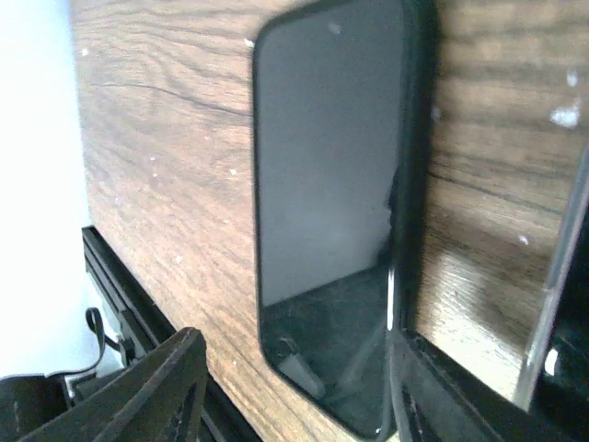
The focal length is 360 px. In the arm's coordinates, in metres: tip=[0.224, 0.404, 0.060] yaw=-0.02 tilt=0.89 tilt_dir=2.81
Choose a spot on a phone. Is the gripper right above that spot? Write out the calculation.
Phone: at (344, 68)
Where the gripper would land: (378, 313)
Offset right in the picture ≈ -0.015 m
Offset up in the picture ≈ 0.077 m
Picture right, in the arm's axes = (cos(yaw), sin(yaw)) = (cos(-0.02), sin(-0.02)) = (1.000, -0.020)
Picture up, in the arm's axes = (-sin(yaw), cos(yaw)) = (0.020, 1.000)
Move = offset right × picture right + offset up × picture up = -0.015 × (1.000, -0.020) + 0.077 × (0.020, 1.000) = (-0.013, 0.077) m
New position = tip + move = (0.224, 0.404) + (-0.013, 0.077) = (0.211, 0.481) m
Length of the move = √((-0.013)² + 0.077²) = 0.078 m
Lined up (within 0.02 m)? 0.078 ≥ 0.02, so no
